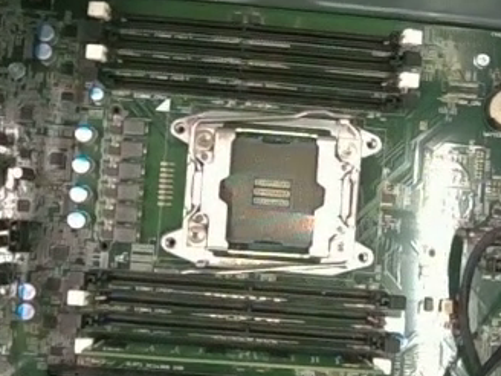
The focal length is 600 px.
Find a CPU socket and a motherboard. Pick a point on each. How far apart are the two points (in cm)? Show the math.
CPU socket: pixel (274, 181), depth ≈ 29.6 cm
Motherboard: pixel (206, 237), depth ≈ 29.2 cm
Difference across the image ≈ 4.3 cm
Depth difference = 29.6 − 29.2 = 0.4 cm
Straight-line distance = √(difference across the image² + depth difference²) = √(4.3² + 0.4²) = 4.3 cm
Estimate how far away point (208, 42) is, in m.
0.296
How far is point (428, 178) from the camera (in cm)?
30.0
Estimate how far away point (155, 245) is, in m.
0.296
